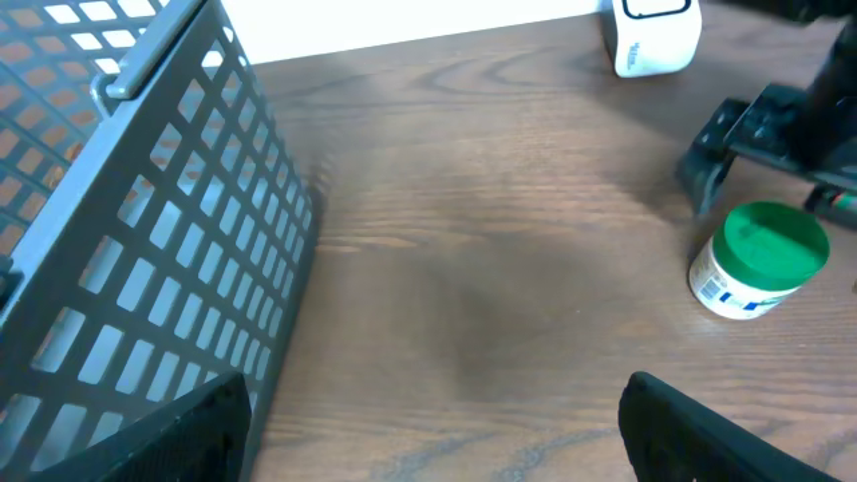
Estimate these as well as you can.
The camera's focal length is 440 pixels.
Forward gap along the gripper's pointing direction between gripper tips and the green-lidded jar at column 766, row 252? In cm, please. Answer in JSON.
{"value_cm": 19.4}

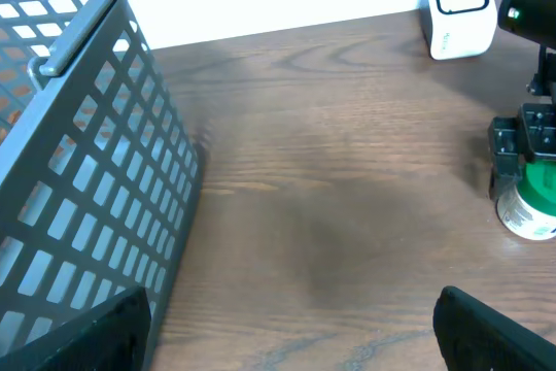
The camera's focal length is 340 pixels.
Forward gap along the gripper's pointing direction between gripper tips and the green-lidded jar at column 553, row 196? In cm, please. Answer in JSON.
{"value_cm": 19.0}

